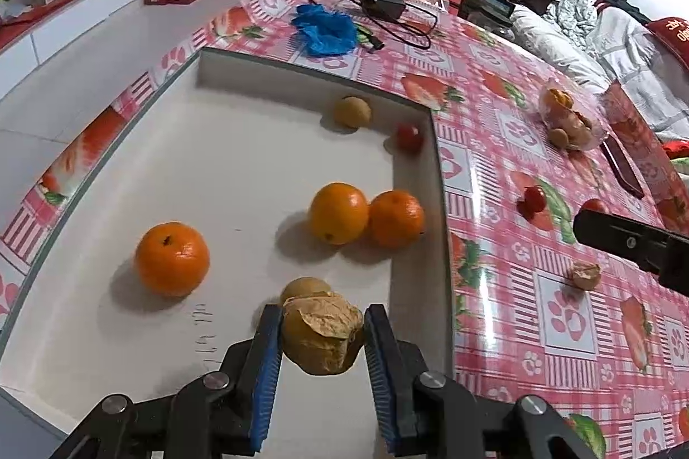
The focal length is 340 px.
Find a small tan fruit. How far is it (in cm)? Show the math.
Pixel: (351, 111)
Edges: (333, 112), (371, 112)
Span in the image = 371 − 333 = 38 px
True span ≈ 3.1 cm
Depth = focal length × true span / span in the image = 340 × 3.1 / 38 = 27.7 cm
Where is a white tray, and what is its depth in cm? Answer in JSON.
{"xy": [233, 149], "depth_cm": 23.8}
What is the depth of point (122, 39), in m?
1.30
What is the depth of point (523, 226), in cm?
26.3
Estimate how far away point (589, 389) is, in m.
0.18
